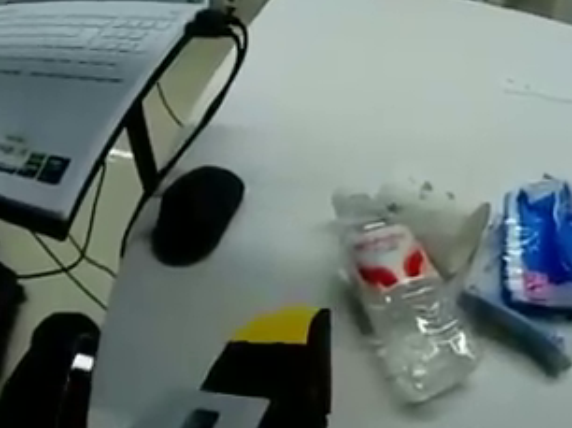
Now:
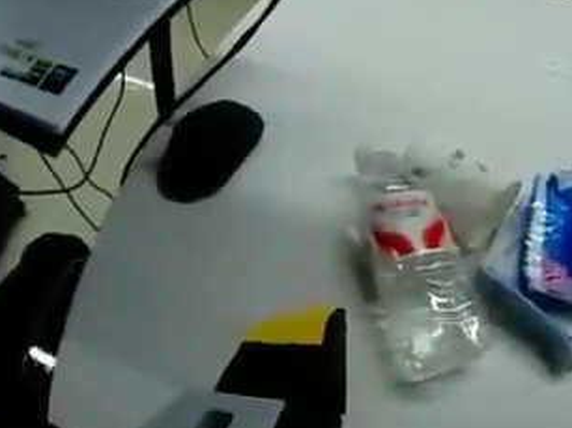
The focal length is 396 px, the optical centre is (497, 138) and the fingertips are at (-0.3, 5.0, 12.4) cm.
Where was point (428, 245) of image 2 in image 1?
[409, 274]
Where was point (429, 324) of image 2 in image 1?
[424, 346]
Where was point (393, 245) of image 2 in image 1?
[378, 279]
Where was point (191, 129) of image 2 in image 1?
[177, 197]
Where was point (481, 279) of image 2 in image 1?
[465, 298]
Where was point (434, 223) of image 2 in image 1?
[412, 253]
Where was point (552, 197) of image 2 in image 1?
[524, 211]
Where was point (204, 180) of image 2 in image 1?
[197, 243]
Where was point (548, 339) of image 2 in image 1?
[537, 344]
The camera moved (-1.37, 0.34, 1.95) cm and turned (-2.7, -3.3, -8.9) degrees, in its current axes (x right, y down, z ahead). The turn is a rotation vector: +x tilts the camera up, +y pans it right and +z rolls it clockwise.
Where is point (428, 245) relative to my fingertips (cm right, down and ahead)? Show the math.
In image 1: (409, 274)
Lens distortion: too large to triangulate
Depth ≈ 22.5 cm
Right of the camera ≈ -4.1 cm
Down from the camera ≈ 6.3 cm
Offset = (right, down, depth) − fingertips = (-4.1, 6.3, 22.5) − (-0.3, 5.0, 12.4) = (-3.8, 1.3, 10.1) cm
Would the fingertips close on that exact spot? no
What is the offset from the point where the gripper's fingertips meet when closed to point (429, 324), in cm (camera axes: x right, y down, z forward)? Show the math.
In image 1: (424, 346)
Lens distortion: too large to triangulate
Depth ≈ 23.3 cm
Right of the camera ≈ -4.4 cm
Down from the camera ≈ 12.0 cm
Offset = (right, down, depth) − fingertips = (-4.4, 12.0, 23.3) − (-0.3, 5.0, 12.4) = (-4.1, 7.0, 10.9) cm
Would the fingertips close on that exact spot? no
